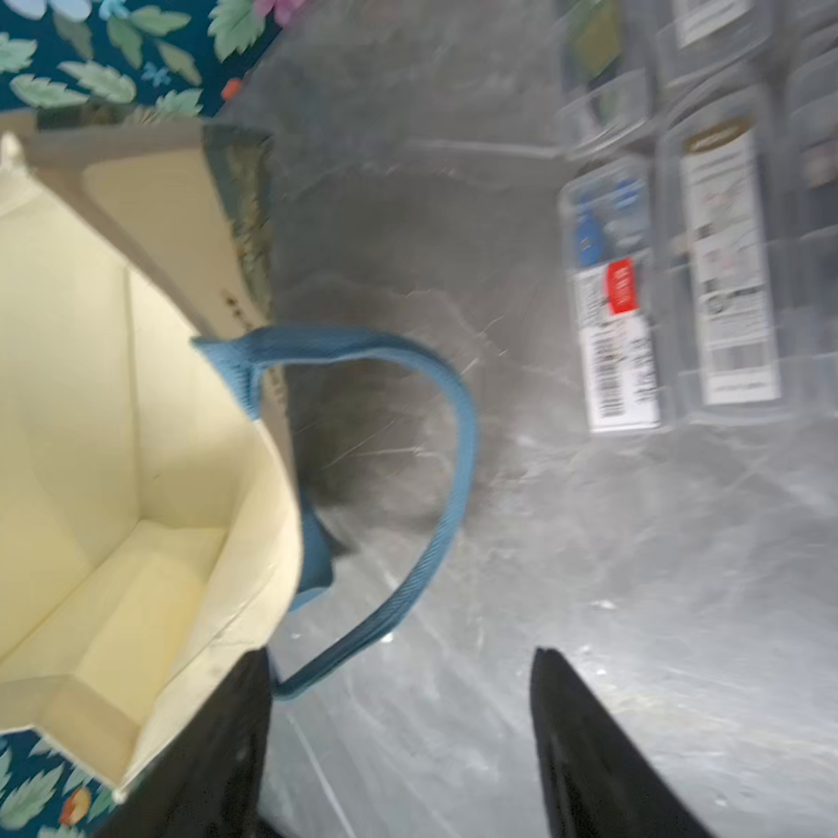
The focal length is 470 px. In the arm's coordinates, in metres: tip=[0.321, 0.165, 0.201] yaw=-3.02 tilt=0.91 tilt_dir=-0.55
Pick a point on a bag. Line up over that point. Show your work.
Bag: pixel (13, 341)
Where the gripper would land: (662, 538)
Gap right in the image ≈ -0.273 m
Gap up in the image ≈ 0.095 m
Image right, in the arm's axes = (cos(yaw), sin(yaw)) = (cos(-3.02), sin(-3.02)) = (-0.993, -0.121)
Image up, in the arm's axes = (-sin(yaw), cos(yaw)) = (0.121, -0.993)
Move = gap right × image right + gap up × image up = -0.273 × (-0.993, -0.121) + 0.095 × (0.121, -0.993) = (0.283, -0.061) m
Target = tip + move = (0.321, 0.165) + (0.283, -0.061) = (0.604, 0.104) m
Length of the move = √(0.283² + (-0.061)²) = 0.289 m
Lined up to begin with (within 0.02 m)? 0.289 ≥ 0.02, so no
